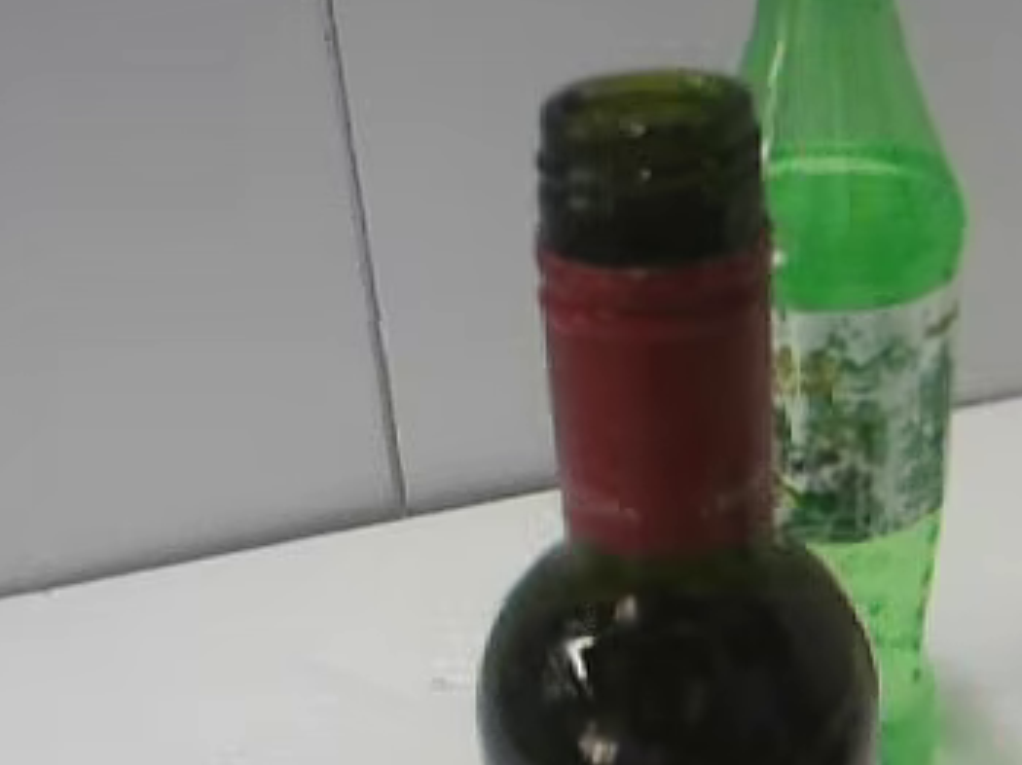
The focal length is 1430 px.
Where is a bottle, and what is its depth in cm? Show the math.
Location: (681, 687)
Opposite edges: (483, 664), (871, 664)
Size in pixels = 871 - 483 = 388 px
Physical size ≈ 5.5 cm
Depth = focal length · physical size / size in pixels = 1430 · 5.5 / 388 = 20.3 cm
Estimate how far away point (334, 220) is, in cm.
49.3
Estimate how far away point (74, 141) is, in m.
0.46
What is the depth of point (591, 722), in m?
0.19
